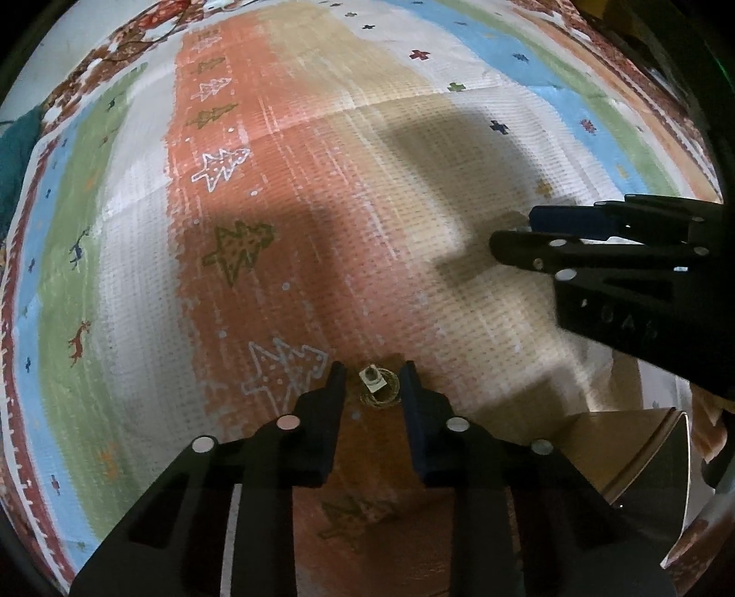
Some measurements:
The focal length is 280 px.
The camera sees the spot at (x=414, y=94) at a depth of 170 mm.
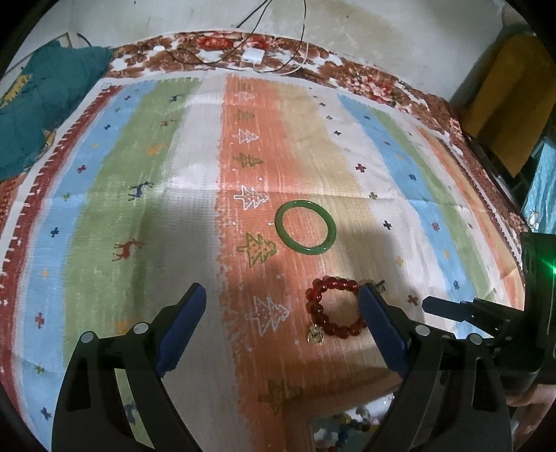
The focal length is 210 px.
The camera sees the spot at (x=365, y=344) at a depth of 191 mm.
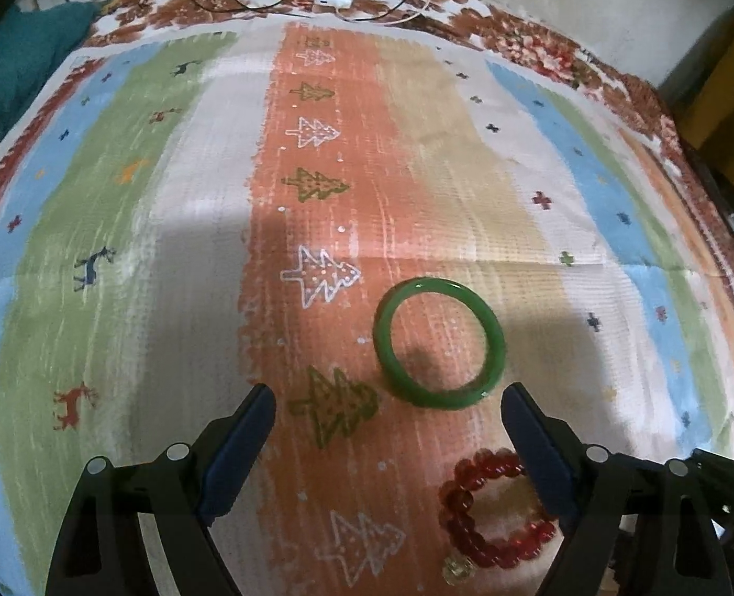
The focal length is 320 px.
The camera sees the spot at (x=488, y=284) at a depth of 193 mm.
